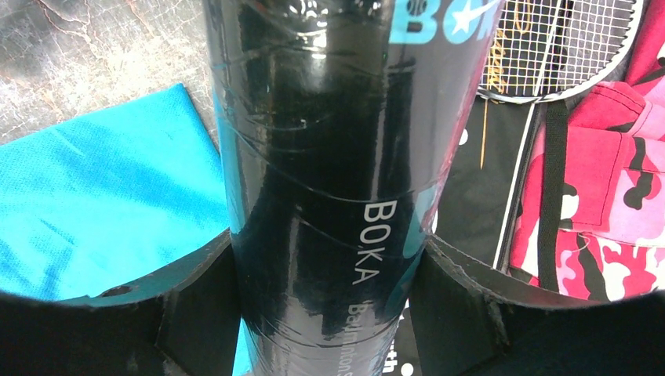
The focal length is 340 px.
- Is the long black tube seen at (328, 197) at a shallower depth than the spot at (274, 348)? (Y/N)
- Y
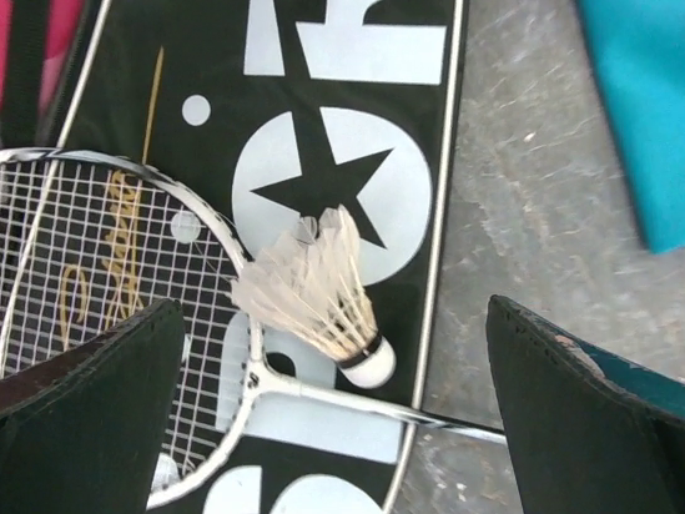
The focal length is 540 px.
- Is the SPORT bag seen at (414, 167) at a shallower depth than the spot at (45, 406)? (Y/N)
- N
